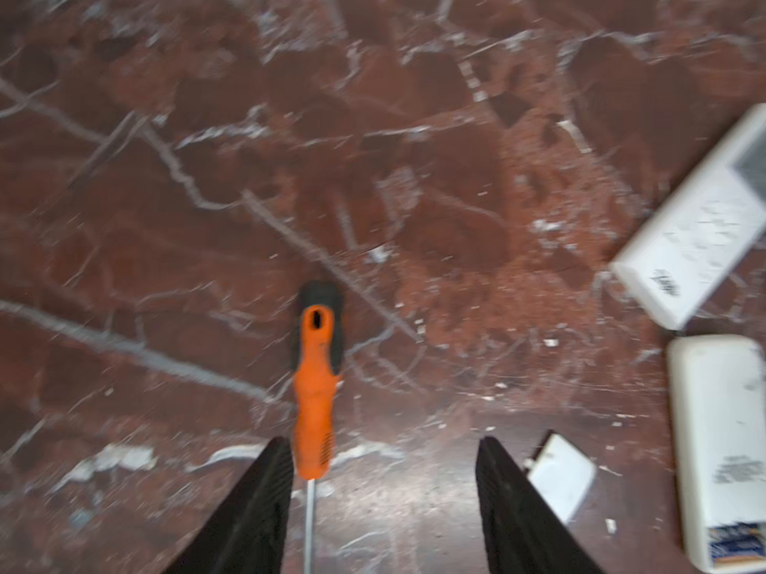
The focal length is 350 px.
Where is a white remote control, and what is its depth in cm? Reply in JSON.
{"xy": [686, 248], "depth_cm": 22.6}
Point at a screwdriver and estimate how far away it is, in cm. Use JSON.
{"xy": [318, 336], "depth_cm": 18.9}
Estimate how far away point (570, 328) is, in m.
0.233
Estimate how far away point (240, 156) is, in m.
0.223
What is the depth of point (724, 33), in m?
0.261
